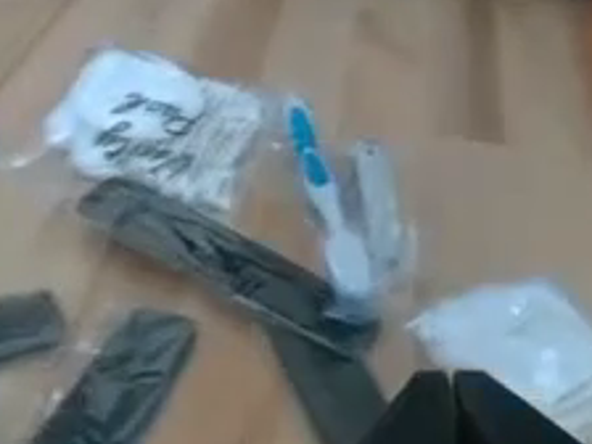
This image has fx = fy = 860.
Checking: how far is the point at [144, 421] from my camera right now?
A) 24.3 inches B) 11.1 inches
B)
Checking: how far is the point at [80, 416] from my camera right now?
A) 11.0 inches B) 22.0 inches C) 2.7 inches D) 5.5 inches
A)
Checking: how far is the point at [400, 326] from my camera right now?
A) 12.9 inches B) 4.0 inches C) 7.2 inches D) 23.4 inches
A)
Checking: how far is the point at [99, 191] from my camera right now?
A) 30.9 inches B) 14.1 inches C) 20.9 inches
B)
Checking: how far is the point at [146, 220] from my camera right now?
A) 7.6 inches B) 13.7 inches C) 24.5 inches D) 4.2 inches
B)
